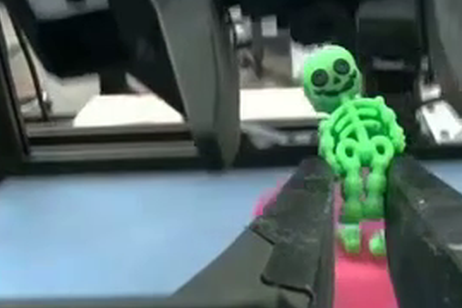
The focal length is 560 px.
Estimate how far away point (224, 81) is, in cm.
11.6
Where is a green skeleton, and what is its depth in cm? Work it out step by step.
Position in the image: (363, 140)
Edges: (338, 47), (380, 219)
Size in pixels = √((380 − 338)² + (219 − 47)²) = 177 px
Physical size ≈ 3.4 cm
Distance from the camera = focal length × physical size ÷ size in pixels = 560 × 3.4 ÷ 177 = 10.8 cm
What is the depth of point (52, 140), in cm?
55.4
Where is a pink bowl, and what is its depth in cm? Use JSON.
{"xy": [363, 284], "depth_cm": 35.1}
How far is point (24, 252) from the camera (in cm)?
41.4
